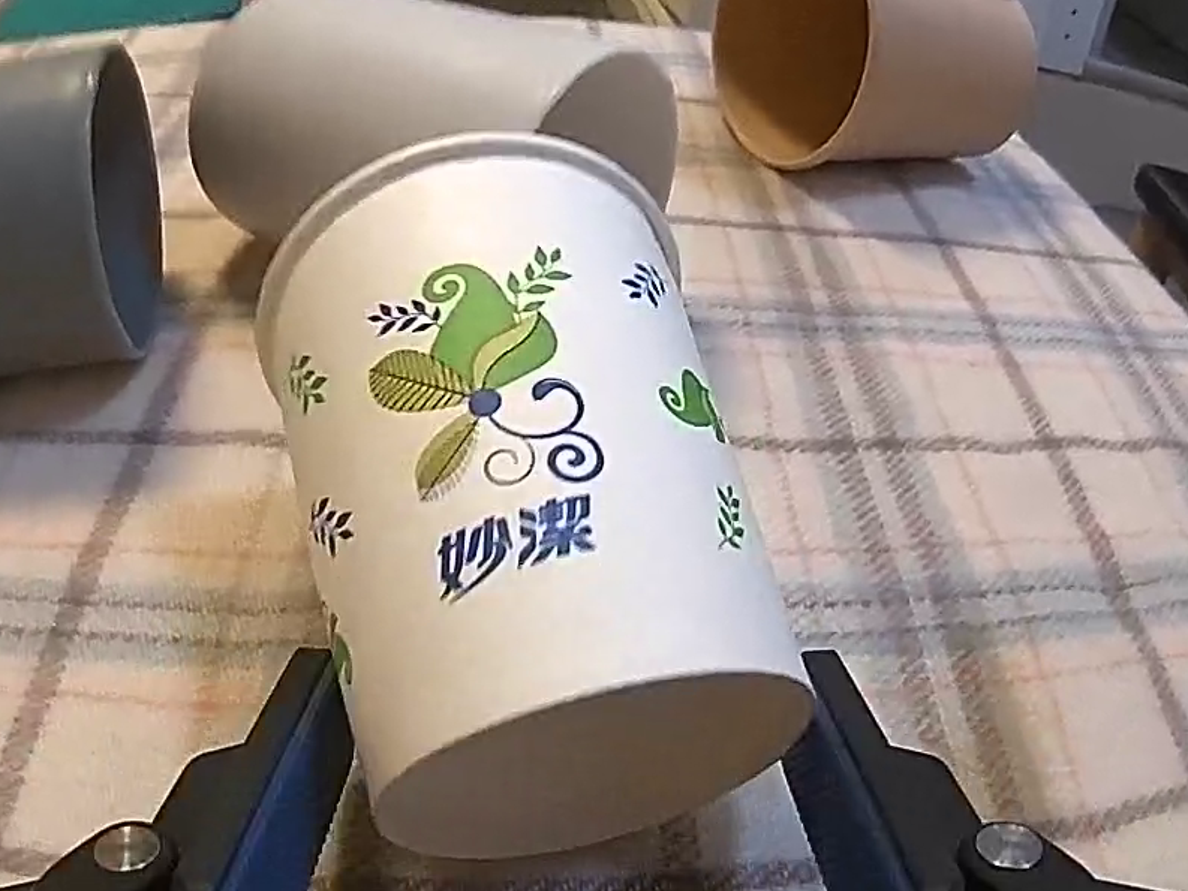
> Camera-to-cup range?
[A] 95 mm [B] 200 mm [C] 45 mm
[A] 95 mm
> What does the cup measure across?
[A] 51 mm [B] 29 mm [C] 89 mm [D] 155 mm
[A] 51 mm
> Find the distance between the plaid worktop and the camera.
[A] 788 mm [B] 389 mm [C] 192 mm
[C] 192 mm
